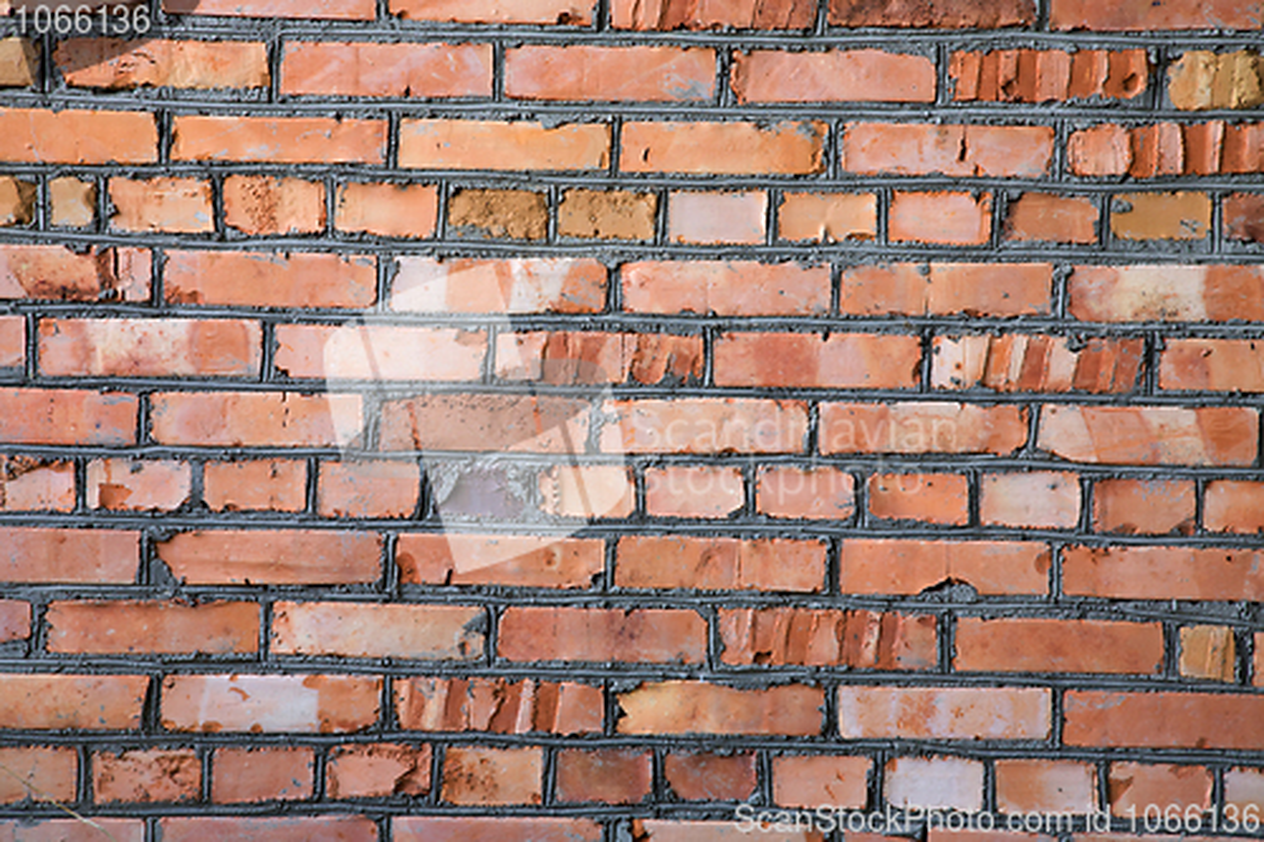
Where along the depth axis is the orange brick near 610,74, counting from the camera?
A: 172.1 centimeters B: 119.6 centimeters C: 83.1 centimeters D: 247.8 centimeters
C
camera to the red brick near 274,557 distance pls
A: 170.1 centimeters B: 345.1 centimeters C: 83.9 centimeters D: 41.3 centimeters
C
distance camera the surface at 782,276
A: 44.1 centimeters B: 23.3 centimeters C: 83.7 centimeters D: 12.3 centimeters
C
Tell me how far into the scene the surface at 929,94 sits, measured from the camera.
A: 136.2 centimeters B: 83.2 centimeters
B
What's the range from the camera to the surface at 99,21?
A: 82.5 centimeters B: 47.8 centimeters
A
